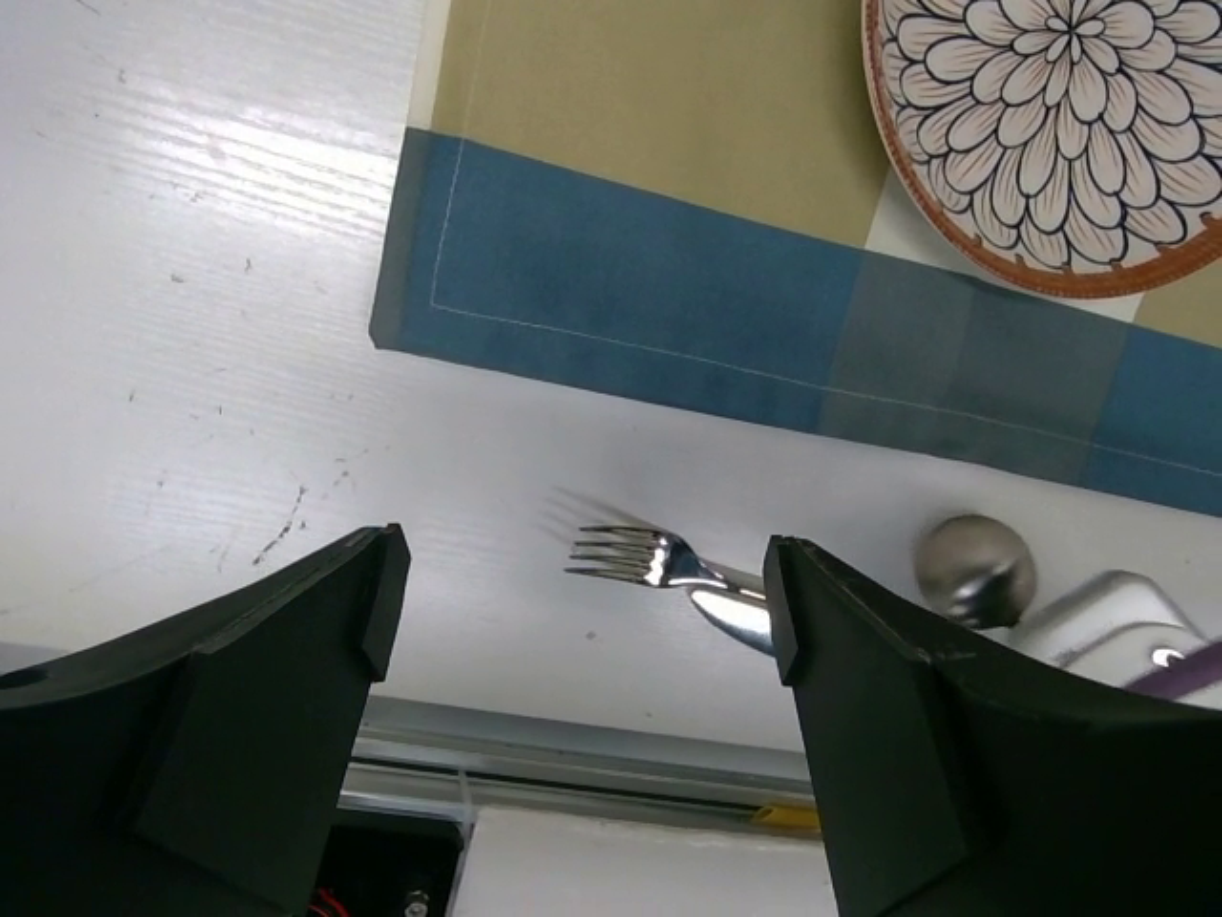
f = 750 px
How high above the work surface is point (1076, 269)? 2.8 cm.
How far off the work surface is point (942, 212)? 3.1 cm.
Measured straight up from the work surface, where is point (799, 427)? 0.0 cm.
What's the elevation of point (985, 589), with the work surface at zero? 1.9 cm.
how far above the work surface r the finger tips 16.6 cm.
